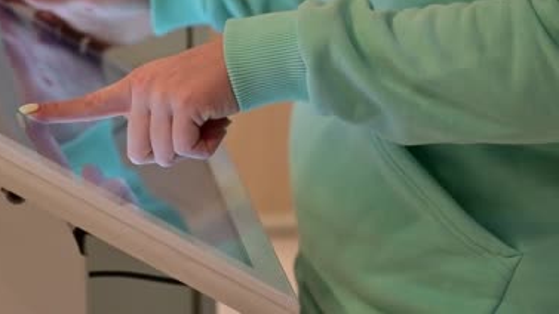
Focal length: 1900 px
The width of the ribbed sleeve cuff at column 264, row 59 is 0.07 m.
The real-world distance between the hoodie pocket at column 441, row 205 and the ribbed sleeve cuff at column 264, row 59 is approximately 0.21 m.
